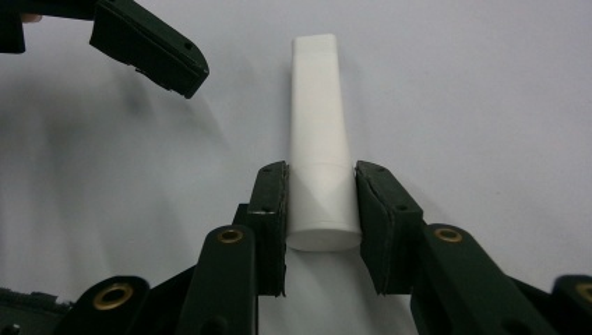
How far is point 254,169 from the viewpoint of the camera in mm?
123

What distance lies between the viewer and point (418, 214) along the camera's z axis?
0.217 feet

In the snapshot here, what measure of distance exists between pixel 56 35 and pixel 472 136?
0.231 m

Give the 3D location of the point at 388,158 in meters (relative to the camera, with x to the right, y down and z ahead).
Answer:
(0.037, -0.004, 0.120)

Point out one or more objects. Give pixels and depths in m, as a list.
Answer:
- tube (317, 105): 0.097 m

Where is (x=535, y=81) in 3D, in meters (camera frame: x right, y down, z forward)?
(0.106, -0.038, 0.132)

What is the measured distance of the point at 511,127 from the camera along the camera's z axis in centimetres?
12.2

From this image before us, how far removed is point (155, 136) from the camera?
0.446 feet

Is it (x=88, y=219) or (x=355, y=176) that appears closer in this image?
(x=355, y=176)

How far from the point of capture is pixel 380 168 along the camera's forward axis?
0.089 m

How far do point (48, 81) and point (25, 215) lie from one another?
79mm

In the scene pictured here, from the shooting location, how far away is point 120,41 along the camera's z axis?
0.108 metres

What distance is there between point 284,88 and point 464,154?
0.082 metres

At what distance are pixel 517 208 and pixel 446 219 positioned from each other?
0.083ft

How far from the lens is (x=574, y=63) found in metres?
0.135

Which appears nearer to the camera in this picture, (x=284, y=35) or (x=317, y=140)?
(x=317, y=140)

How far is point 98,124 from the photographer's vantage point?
14.2cm

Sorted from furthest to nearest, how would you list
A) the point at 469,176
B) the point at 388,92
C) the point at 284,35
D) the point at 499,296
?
the point at 284,35, the point at 388,92, the point at 469,176, the point at 499,296
